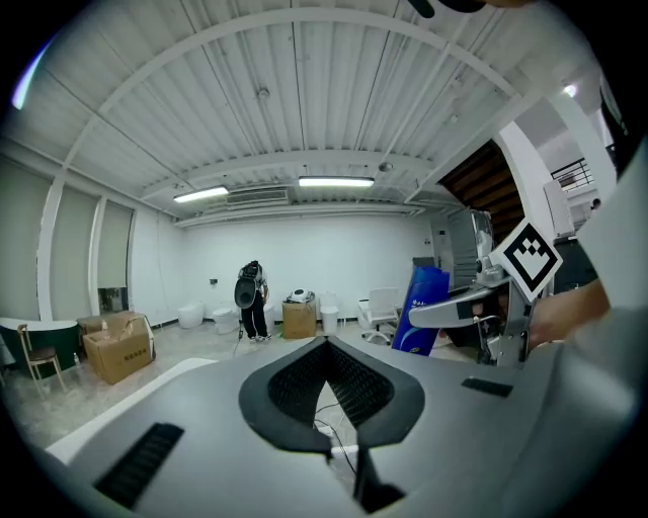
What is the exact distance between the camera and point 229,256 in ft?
11.25

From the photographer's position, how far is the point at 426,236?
3.67 m

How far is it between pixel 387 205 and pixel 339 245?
1.44m

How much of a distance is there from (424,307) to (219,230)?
4439mm

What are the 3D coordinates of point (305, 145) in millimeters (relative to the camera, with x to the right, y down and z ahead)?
(-264, -1628, 1870)

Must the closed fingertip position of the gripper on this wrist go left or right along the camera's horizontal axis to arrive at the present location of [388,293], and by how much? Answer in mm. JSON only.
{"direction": "right", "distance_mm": 972}

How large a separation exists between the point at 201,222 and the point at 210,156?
6.464 feet

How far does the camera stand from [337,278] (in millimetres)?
3466

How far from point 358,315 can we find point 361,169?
116.01 inches

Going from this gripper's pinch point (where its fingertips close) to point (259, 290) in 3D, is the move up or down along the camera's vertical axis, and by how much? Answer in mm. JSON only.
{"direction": "down", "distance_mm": 466}

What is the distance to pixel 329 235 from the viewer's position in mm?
3554

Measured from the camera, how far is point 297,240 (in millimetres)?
3520

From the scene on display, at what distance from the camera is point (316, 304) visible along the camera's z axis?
3412mm

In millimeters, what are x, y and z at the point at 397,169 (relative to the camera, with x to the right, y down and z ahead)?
(1336, -1639, 2390)

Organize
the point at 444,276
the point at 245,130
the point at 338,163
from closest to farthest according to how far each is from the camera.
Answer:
the point at 444,276 < the point at 245,130 < the point at 338,163

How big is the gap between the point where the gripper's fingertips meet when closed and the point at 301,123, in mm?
2240

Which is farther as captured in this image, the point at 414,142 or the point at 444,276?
the point at 414,142

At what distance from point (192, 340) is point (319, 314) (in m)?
2.65

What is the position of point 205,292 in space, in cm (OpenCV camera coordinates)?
(-304.3, 86.2, 329.8)

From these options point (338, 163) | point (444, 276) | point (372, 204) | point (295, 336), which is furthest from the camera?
point (372, 204)

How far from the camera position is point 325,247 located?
3.52m

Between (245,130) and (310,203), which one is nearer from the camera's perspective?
(245,130)

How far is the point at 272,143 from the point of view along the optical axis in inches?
69.78

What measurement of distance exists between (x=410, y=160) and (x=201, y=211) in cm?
469.8

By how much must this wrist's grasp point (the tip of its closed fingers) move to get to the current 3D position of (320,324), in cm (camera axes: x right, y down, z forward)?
(-8.4, 139.0, 312.2)

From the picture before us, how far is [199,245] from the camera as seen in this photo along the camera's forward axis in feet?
11.19

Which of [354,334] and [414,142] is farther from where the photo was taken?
[354,334]
